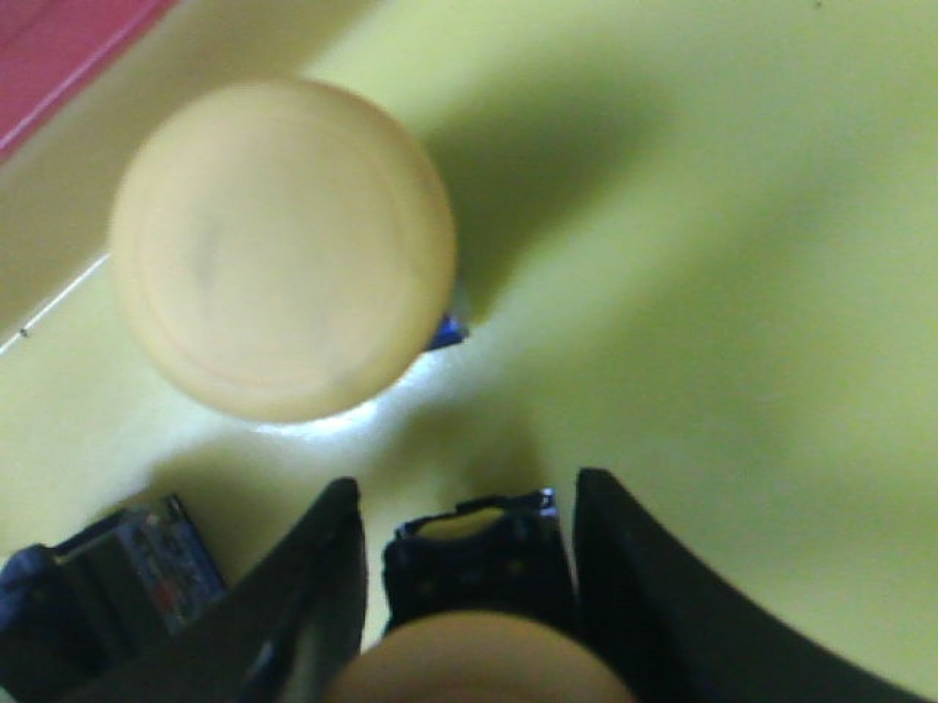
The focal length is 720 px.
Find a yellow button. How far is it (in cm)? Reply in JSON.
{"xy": [285, 233], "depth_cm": 7.8}
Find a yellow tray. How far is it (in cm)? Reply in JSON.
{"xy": [695, 183], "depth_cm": 14.7}
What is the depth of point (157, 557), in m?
0.139
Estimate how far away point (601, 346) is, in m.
0.150
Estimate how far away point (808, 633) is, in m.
0.149
